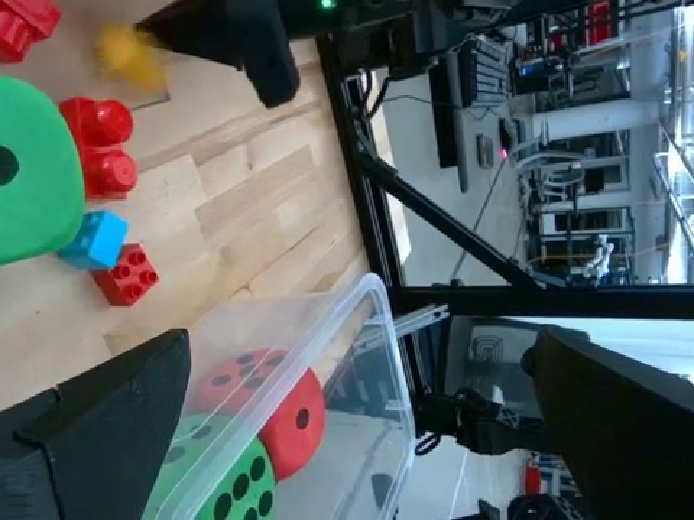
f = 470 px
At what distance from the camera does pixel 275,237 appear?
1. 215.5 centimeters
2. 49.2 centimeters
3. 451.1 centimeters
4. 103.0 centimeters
2.
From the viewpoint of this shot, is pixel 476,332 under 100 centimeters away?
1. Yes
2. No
2.
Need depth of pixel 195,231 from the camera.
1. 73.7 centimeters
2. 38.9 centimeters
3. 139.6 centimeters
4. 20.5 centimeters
2.
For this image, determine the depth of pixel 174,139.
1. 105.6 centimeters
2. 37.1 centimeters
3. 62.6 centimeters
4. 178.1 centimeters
2.
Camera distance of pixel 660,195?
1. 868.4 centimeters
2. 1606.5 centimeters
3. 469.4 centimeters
3.
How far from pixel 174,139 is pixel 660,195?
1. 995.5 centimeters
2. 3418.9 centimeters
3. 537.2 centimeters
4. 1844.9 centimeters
3.
